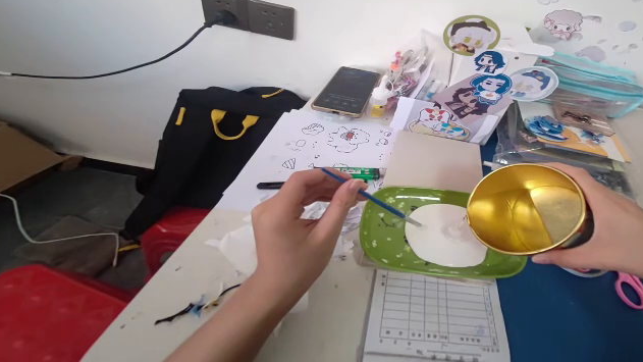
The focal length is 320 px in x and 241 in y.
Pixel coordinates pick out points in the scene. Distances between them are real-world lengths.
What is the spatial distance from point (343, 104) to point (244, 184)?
0.204 m

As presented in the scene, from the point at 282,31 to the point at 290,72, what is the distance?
0.514ft

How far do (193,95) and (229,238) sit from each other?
54.4 centimetres

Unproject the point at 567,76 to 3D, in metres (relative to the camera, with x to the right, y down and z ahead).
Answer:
(0.364, -0.195, 0.382)

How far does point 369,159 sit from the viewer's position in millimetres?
475

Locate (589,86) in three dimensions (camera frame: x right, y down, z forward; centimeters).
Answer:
(42.0, -18.2, 40.0)

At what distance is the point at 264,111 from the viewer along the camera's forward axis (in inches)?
29.97

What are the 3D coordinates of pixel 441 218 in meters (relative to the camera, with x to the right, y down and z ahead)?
(0.132, 0.056, 0.371)

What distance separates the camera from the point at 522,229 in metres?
0.337

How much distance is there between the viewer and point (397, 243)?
1.188 ft

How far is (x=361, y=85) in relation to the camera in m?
0.530

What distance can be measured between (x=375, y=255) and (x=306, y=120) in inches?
11.60

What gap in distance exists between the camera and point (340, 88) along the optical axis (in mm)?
524

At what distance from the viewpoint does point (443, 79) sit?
407 millimetres

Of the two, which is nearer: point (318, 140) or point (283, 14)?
point (318, 140)

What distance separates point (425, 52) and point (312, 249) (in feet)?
1.463

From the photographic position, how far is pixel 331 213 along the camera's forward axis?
272 mm

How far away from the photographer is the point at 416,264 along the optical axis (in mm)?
343

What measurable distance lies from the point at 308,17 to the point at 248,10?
0.130m
